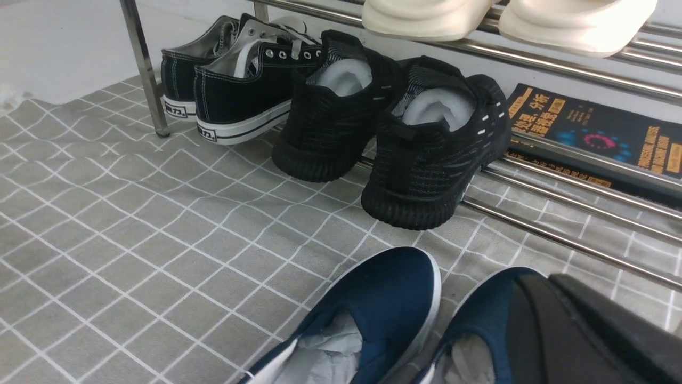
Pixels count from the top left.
Tell me whether pixel (390, 173) is closer to the camera than pixel (183, 220). Yes.
How far into the scene is pixel (339, 161), counting from the camera? Give it in cm. 51.4 cm.
Range to pixel (607, 252)? Give it in cm. 49.7 cm.
What's the depth to pixel (202, 294)? Give it in cm. 45.8 cm.
From the camera, how far is pixel (470, 274)? Give it in cm. 47.9 cm.
How far off is pixel (183, 220) from pixel (414, 177)? Give it in cm. 27.6 cm.
Estimate depth: pixel (414, 177). Give it in cm. 42.8 cm.
